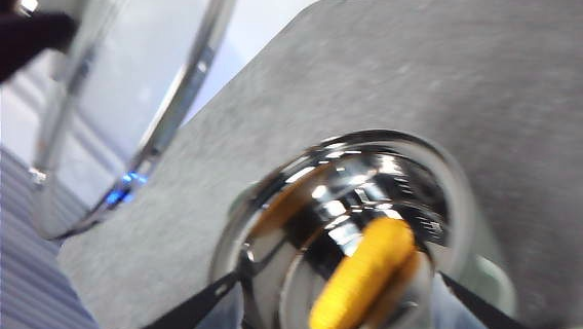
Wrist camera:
The sideways direction that takes the gripper away from the corn @ (x=362, y=281) is left.
Moving the corn @ (x=362, y=281) over to the lifted lid @ (x=133, y=82) requires a horizontal shift in the frame to the left.
Vertical direction of the lifted lid @ (x=133, y=82) from the corn @ (x=362, y=281) in the frame: up
the depth move for the corn @ (x=362, y=281) to reach the lifted lid @ (x=133, y=82), relative to the camera, is closer
